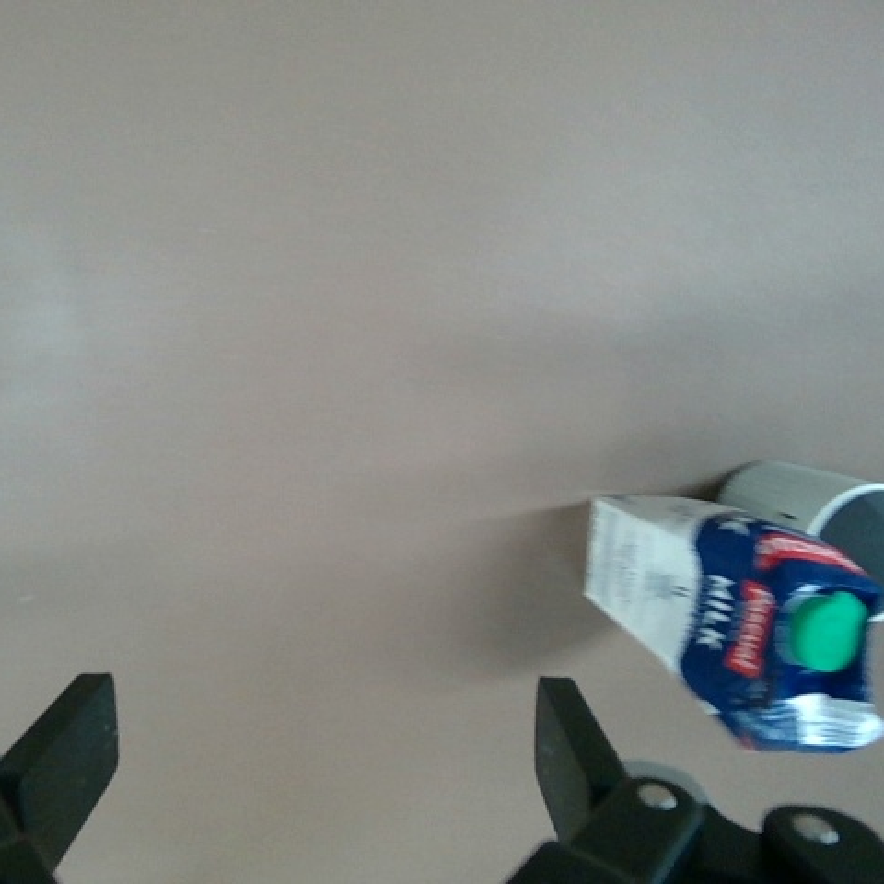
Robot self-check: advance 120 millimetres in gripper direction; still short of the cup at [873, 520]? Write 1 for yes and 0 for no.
1

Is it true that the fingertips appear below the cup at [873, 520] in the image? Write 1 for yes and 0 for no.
1

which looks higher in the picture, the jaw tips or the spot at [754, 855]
the jaw tips

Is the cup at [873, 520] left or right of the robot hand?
right

